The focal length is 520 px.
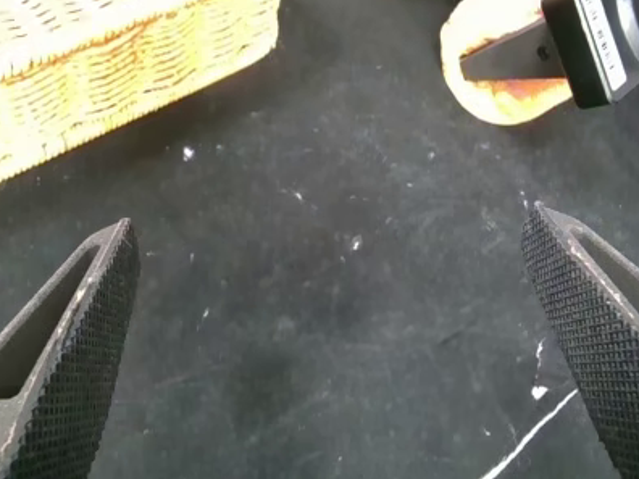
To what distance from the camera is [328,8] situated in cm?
30.2

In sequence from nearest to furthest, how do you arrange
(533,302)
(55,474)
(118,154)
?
(55,474) → (118,154) → (533,302)

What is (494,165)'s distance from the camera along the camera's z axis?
28.6cm

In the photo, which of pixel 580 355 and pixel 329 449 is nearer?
pixel 580 355

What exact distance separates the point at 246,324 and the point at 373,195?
91 millimetres

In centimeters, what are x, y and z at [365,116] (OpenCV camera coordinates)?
(2.4, -6.5, 27.9)

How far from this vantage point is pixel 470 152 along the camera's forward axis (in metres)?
0.286

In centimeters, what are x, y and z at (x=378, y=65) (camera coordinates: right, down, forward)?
(3.2, -9.7, 29.4)

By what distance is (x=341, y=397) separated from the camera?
0.220m

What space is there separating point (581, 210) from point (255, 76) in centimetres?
18.8

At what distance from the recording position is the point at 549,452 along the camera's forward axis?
0.233 meters

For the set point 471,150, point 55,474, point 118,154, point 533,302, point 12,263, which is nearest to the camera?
point 55,474

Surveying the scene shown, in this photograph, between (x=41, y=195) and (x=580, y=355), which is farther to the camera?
(x=41, y=195)

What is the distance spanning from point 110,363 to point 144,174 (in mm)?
149

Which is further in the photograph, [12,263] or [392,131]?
[392,131]

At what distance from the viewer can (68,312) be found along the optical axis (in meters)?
0.091

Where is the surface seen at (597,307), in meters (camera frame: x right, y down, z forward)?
(0.047, 0.012, 0.091)

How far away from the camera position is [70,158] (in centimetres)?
23.2

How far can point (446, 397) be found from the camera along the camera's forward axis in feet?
0.758

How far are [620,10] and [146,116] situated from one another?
0.226 metres

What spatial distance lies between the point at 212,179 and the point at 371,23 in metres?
0.140

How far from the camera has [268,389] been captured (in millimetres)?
214

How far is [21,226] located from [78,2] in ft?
0.389
